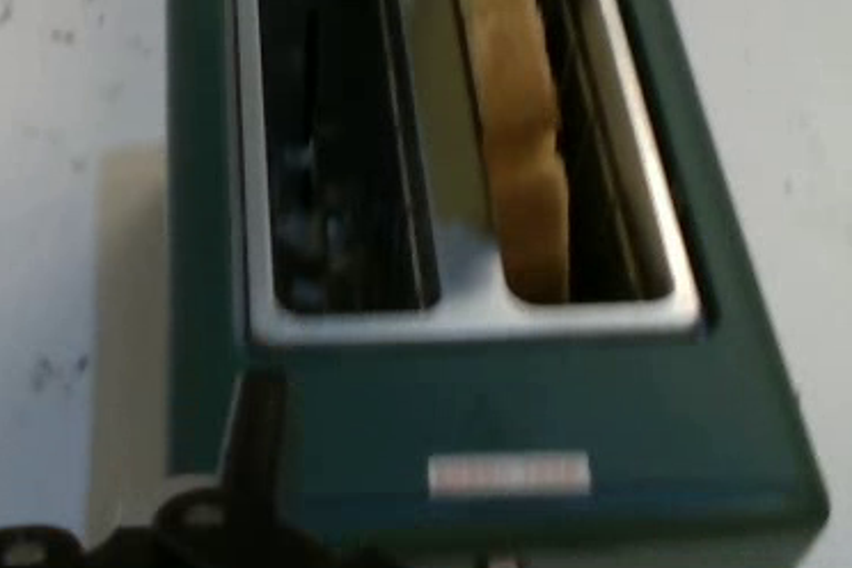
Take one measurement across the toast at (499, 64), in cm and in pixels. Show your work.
Real size ≈ 1.6 cm
Edges: (470, 70), (549, 56)
Size in the image = √((549 - 470)² + (70 - 56)²) = 80 px
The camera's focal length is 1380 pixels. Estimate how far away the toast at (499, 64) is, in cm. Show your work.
Depth = focal length · real size / size in the image = 1380 · 1.6 / 80 = 27.6 cm
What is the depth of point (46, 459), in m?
0.447
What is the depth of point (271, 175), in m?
0.318
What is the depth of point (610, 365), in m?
0.281
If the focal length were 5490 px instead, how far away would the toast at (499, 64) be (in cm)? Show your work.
Depth = focal length · real size / size in the image = 5490 · 1.6 / 80 = 109.8 cm
